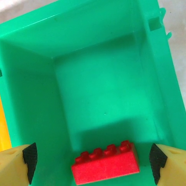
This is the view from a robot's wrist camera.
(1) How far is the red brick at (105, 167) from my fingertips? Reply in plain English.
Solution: The red brick at (105, 167) sits 2.4 in from the gripper's fingertips.
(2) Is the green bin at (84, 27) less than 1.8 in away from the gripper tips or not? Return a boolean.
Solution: False
